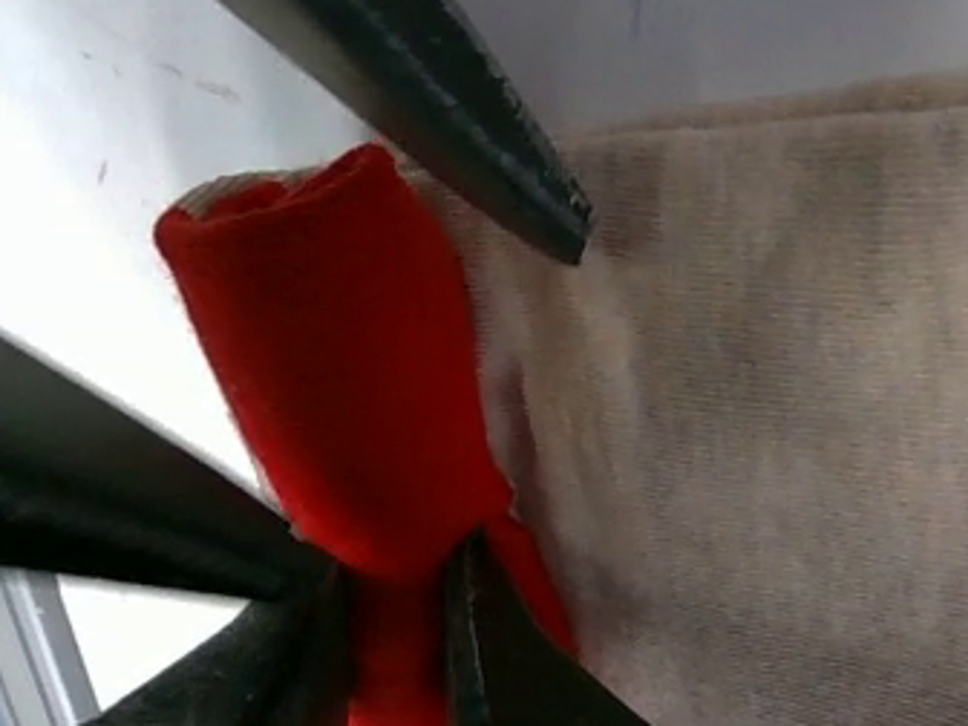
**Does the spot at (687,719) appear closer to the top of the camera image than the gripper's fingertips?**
No.

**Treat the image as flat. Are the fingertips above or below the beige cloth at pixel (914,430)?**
The fingertips appear below the beige cloth at pixel (914,430) in the image.

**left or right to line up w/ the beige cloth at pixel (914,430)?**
I'm going with right.

